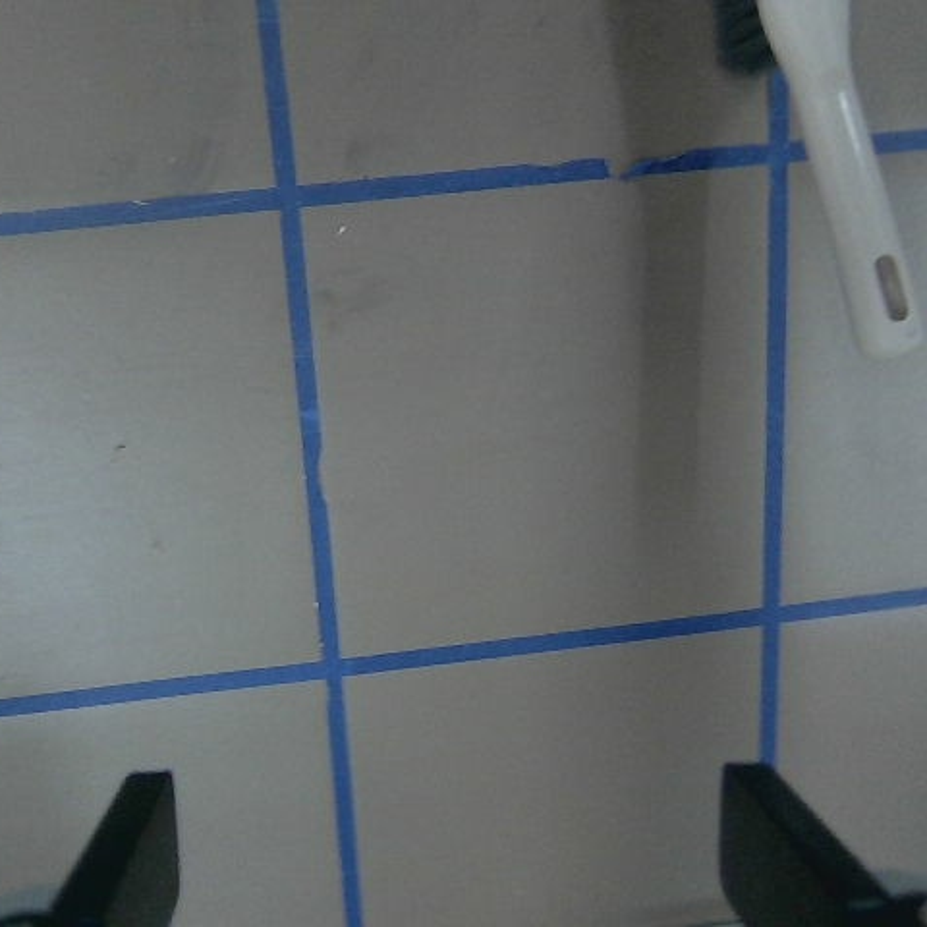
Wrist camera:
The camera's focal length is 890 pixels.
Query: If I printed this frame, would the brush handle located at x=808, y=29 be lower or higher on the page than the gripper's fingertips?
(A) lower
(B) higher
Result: (B)
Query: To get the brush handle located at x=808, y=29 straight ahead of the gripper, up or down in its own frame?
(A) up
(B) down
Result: (A)
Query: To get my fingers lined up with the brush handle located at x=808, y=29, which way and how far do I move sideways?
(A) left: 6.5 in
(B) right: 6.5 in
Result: (B)
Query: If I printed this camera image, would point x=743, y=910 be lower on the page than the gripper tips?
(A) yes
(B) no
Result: (A)
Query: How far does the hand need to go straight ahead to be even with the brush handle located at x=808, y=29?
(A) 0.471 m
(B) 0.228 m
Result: (B)
